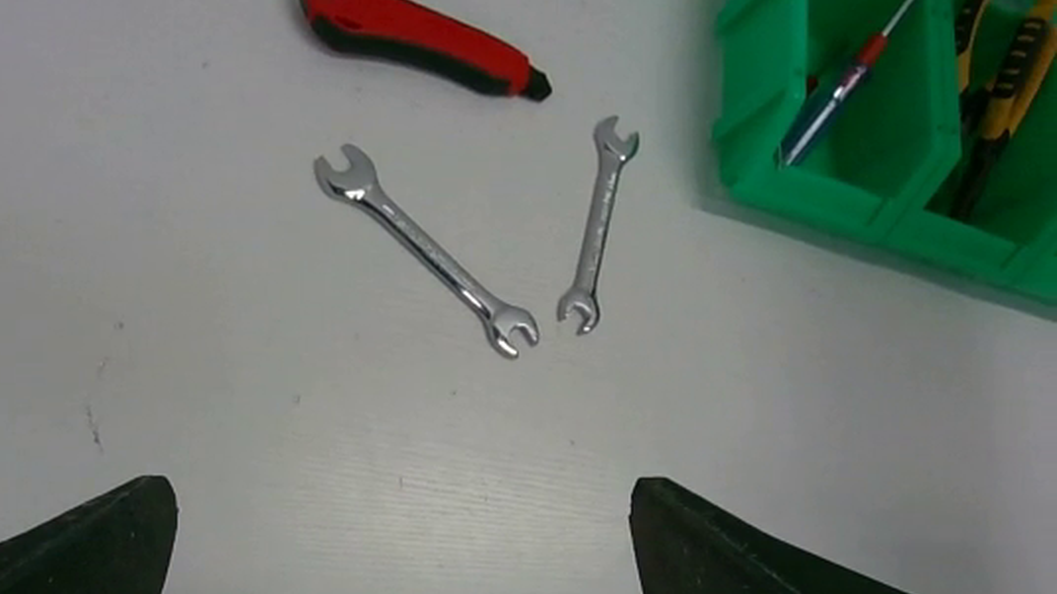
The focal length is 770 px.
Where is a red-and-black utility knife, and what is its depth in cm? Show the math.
Location: (357, 18)
Edges: (300, 3), (542, 73)
Apparent size = √((542 − 300)² + (73 − 3)²) = 252 px
Actual size ≈ 15.0 cm
Depth = focal length × actual size ÷ apparent size = 770 × 15.0 ÷ 252 = 45.8 cm
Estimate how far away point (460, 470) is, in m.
0.410
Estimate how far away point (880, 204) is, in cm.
49.4
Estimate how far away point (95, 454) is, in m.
0.353
